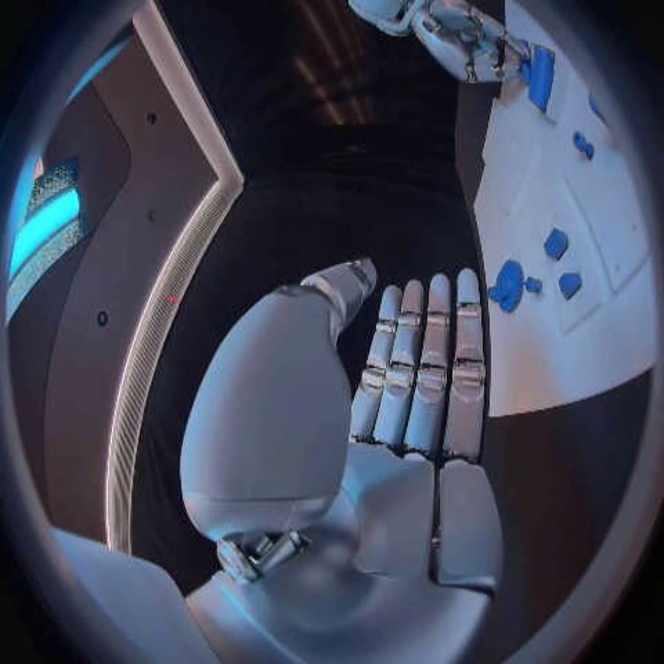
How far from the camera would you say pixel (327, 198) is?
104.9 cm.
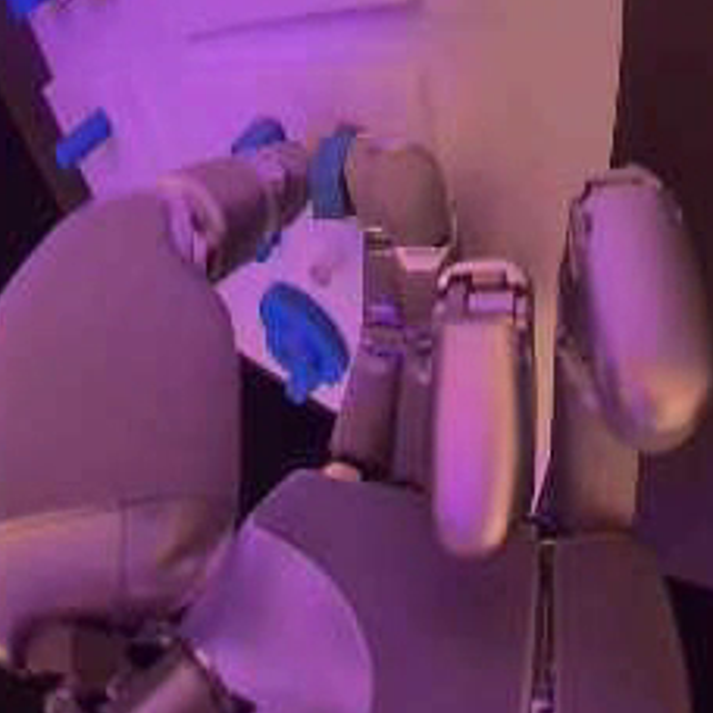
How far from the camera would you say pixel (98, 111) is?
19.8 cm.
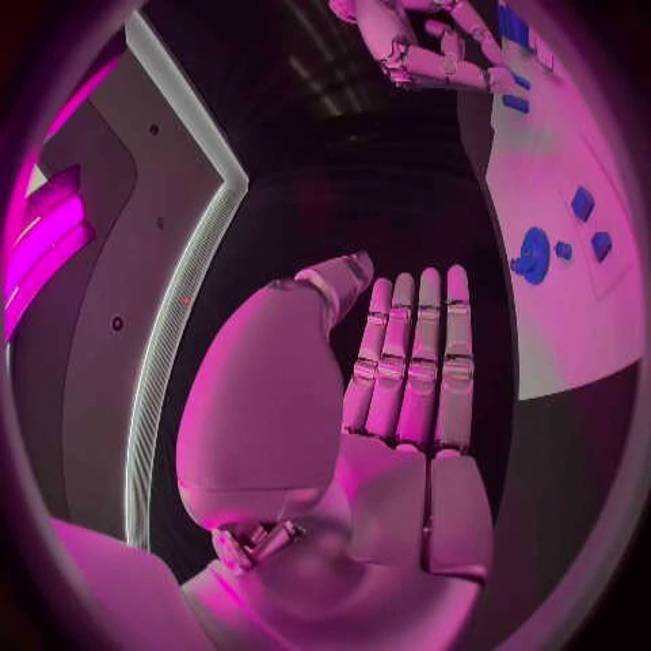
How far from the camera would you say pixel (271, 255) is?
104.5 cm.
